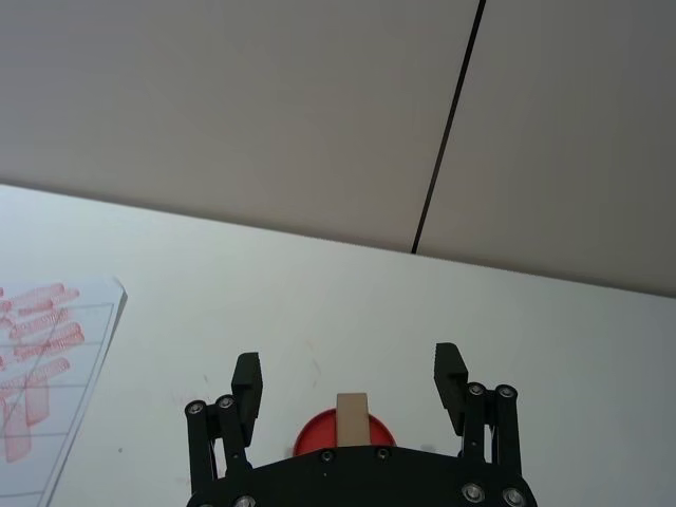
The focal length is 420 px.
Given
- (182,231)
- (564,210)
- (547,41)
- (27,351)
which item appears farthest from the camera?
(182,231)

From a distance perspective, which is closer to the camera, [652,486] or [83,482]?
[83,482]

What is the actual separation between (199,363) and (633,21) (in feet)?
1.157

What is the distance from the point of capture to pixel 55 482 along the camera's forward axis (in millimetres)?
234

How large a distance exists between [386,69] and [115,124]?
243 mm

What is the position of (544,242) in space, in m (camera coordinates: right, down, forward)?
(0.184, -0.010, 0.364)

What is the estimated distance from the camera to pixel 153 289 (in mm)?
338

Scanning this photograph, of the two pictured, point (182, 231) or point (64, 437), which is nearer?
point (64, 437)

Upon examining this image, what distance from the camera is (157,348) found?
0.992ft

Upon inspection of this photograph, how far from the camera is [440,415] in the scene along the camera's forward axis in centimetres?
28.4

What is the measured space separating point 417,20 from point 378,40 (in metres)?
0.028

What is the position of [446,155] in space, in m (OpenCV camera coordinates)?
(0.087, -0.077, 0.325)

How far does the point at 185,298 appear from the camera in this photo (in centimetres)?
33.5

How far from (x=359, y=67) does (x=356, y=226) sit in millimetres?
145

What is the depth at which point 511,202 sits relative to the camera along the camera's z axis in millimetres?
342

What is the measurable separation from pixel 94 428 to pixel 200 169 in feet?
0.739

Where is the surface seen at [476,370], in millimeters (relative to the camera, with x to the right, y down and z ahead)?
(106, 87, 311)

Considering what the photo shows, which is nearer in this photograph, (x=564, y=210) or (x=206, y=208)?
(x=564, y=210)

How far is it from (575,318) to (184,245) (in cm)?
34.6

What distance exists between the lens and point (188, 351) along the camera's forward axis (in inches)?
11.94

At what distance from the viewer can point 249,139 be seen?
35.1 cm

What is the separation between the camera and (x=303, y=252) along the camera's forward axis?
0.379 metres

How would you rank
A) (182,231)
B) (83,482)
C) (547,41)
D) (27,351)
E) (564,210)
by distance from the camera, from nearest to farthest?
(83,482), (547,41), (27,351), (564,210), (182,231)
